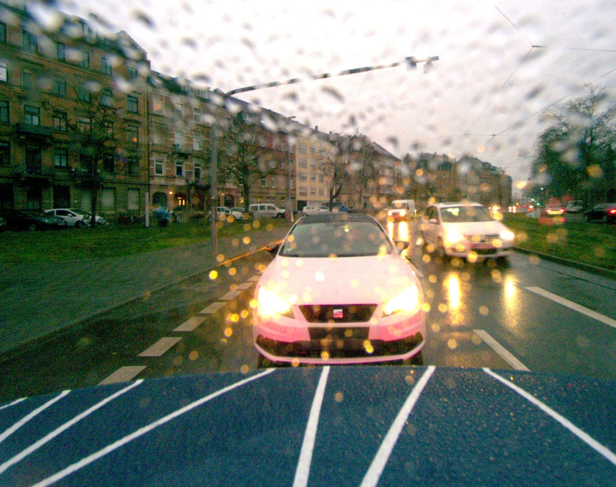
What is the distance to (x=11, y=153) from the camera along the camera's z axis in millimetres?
31561

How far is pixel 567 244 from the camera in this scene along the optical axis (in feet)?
35.5

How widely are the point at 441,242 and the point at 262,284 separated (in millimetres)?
6650

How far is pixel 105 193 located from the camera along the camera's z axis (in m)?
33.9

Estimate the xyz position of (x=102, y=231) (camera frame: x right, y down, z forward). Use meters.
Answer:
(-12.43, -0.86, 19.94)

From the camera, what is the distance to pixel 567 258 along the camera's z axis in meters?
8.01

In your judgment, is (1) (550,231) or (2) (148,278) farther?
(1) (550,231)

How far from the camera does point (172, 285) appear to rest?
292 inches

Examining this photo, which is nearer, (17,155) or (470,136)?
(470,136)

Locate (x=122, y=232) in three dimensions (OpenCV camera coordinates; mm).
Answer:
(-11084, -775, 19611)

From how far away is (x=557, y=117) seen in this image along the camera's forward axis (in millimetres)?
40718

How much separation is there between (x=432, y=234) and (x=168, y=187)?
1437 inches

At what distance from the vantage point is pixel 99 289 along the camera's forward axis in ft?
22.8

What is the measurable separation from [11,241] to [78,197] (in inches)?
746

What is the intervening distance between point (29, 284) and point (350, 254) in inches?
277

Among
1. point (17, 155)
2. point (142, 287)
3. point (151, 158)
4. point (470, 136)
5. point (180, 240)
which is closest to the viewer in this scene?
point (142, 287)

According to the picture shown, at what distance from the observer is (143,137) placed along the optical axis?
1413 inches

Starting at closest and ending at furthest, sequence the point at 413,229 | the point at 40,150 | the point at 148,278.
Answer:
the point at 148,278 < the point at 413,229 < the point at 40,150

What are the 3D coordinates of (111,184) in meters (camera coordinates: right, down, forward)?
(-20.63, -6.37, 33.96)

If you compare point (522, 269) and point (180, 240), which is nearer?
point (522, 269)

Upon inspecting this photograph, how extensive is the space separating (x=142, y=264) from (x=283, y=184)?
47.0m

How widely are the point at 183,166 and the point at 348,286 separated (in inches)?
1641

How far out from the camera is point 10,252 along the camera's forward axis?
11.8 m
